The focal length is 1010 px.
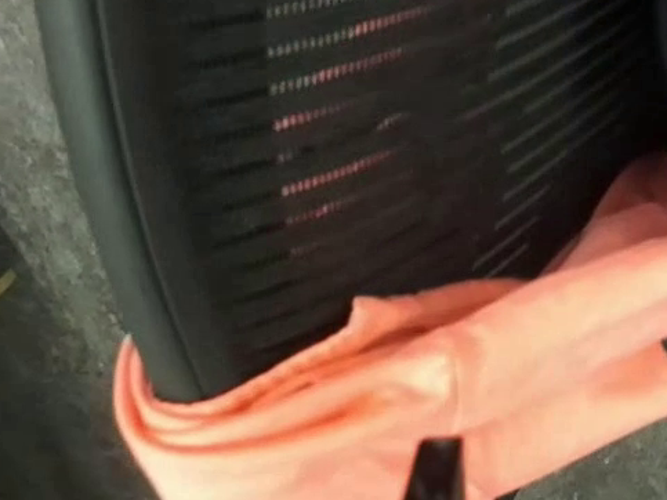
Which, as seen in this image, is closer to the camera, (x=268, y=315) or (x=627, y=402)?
(x=268, y=315)

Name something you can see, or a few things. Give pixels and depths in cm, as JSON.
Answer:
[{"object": "shirt", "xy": [561, 330], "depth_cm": 32.3}]

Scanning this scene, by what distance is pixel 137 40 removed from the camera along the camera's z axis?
0.248 m

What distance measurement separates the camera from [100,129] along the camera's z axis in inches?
10.07

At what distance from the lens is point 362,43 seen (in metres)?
0.299

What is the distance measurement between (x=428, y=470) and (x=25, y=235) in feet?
5.672

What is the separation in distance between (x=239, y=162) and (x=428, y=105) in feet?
0.247

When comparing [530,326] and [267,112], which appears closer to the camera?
[267,112]

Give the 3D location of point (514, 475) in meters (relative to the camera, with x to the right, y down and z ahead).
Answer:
(0.063, 0.080, 0.349)

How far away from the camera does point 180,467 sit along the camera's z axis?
1.020ft

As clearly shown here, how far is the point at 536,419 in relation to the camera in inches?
13.44

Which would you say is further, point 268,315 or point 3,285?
point 3,285

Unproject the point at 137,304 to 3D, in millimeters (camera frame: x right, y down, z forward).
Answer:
(-51, 15, 286)

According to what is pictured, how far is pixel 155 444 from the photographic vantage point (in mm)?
310

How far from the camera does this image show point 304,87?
289 mm

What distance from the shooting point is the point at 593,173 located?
419 mm

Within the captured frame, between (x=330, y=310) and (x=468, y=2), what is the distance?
106mm

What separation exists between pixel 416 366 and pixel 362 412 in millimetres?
21
